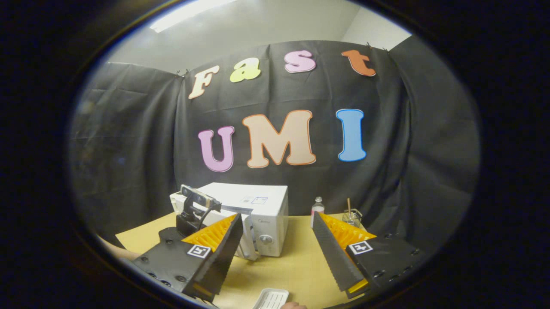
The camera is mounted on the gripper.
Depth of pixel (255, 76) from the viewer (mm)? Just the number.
708
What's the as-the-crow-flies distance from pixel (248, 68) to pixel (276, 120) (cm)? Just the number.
47.5
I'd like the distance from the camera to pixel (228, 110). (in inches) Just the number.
29.9
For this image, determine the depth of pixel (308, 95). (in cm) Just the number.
65.0
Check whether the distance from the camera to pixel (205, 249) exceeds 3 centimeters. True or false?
true
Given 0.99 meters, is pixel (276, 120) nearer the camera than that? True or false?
true
